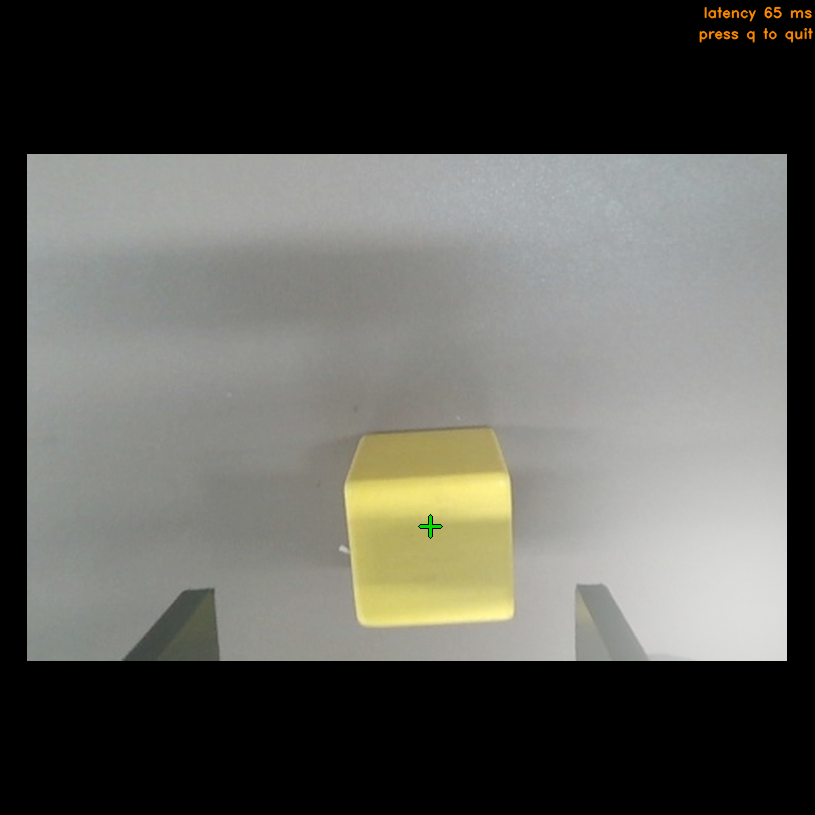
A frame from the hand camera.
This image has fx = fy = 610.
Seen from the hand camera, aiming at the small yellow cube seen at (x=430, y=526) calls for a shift up.
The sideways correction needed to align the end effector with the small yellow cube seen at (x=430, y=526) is 1 centimeter right.
